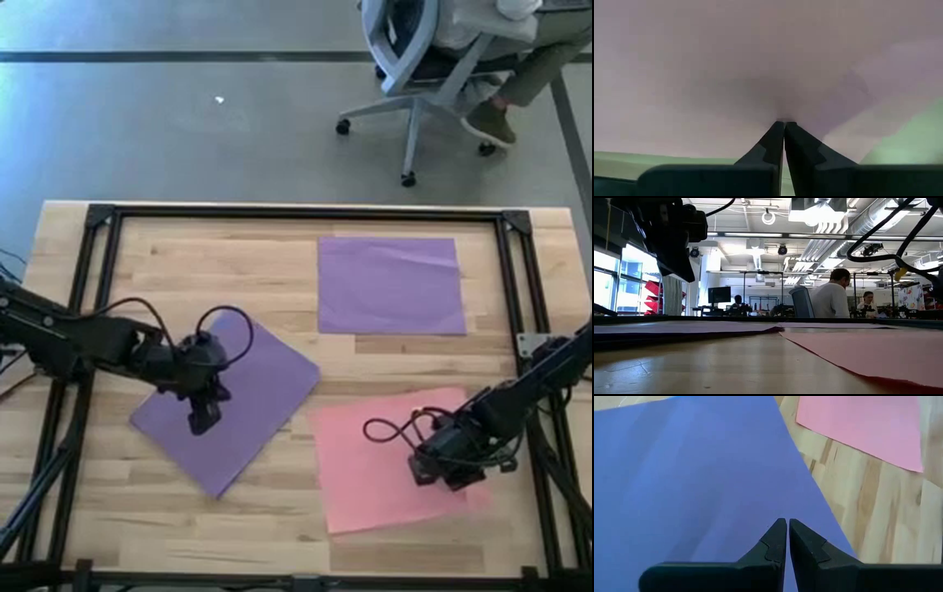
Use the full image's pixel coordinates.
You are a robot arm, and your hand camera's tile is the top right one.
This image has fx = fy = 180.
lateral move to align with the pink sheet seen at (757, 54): Left 1.6 cm.
